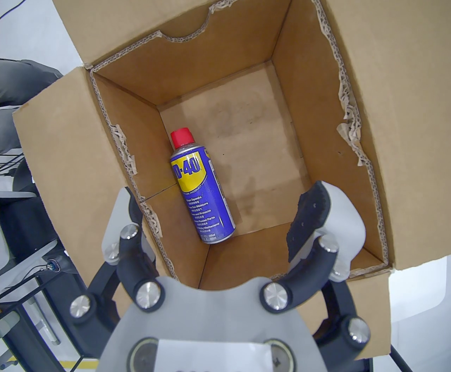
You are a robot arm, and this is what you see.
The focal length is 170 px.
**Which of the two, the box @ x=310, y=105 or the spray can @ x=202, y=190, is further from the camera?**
The spray can sits farther back.

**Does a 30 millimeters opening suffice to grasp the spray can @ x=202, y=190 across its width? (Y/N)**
N

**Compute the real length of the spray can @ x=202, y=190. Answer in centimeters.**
It measures roughly 19.2 centimeters.

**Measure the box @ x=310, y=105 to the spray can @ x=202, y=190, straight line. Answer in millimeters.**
Estimated: 189 millimeters.

